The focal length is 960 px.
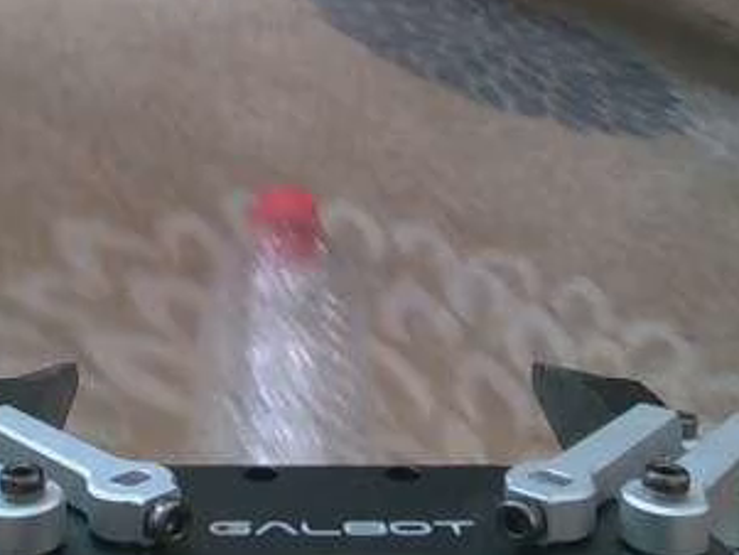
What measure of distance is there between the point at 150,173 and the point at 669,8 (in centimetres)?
99.1

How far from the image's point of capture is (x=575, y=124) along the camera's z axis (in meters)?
0.77

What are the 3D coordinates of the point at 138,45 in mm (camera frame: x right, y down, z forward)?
(-156, -157, 628)

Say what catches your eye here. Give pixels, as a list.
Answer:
- clear bottle (288, 335)

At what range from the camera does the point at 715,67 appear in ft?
3.52

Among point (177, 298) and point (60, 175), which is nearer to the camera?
point (177, 298)

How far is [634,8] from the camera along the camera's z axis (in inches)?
48.03

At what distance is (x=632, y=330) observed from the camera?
1.706ft

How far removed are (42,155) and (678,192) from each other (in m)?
0.46

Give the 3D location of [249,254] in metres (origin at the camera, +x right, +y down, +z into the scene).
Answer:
(-0.058, -0.011, 0.458)

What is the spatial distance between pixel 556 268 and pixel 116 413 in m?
0.29

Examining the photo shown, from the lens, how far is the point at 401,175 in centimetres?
58.8

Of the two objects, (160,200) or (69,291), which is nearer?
(69,291)

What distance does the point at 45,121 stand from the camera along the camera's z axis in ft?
1.63

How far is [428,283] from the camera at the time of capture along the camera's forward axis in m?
0.49

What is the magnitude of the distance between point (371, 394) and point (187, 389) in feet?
0.26

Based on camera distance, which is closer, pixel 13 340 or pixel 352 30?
pixel 13 340

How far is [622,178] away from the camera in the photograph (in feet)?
2.30
